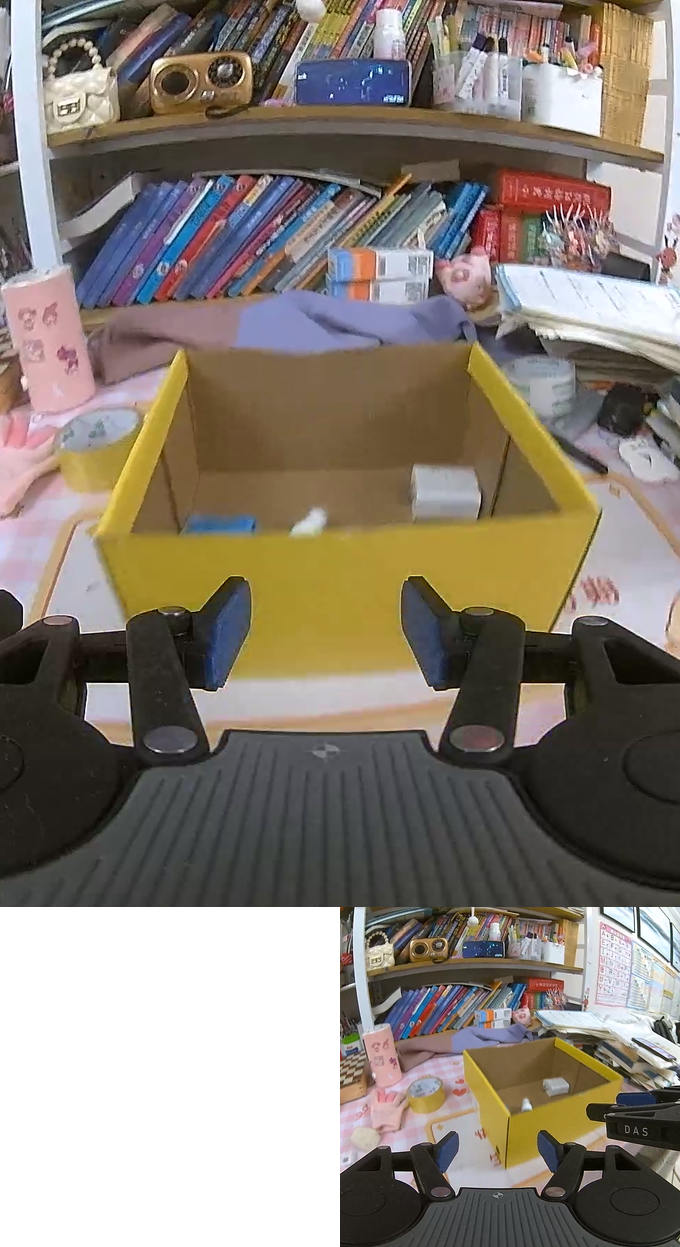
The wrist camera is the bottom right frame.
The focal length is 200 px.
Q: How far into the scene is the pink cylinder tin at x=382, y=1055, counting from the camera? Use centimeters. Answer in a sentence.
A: Looking through the camera, the pink cylinder tin at x=382, y=1055 is about 43.0 centimeters away.
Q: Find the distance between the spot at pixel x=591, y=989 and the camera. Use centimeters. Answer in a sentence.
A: In this image, the depth of the spot at pixel x=591, y=989 is roughly 127.3 centimeters.
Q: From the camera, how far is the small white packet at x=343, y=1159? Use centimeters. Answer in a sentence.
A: The distance from the camera to the small white packet at x=343, y=1159 is 23.8 centimeters.
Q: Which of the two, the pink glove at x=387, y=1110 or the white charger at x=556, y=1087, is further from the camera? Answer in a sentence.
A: Between the pink glove at x=387, y=1110 and the white charger at x=556, y=1087, the greater distance from the camera belongs to the white charger.
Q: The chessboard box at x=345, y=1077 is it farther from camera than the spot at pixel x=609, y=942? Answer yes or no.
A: No
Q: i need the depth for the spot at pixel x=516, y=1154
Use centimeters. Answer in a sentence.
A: The spot at pixel x=516, y=1154 lies at roughly 27.9 centimeters from the camera.
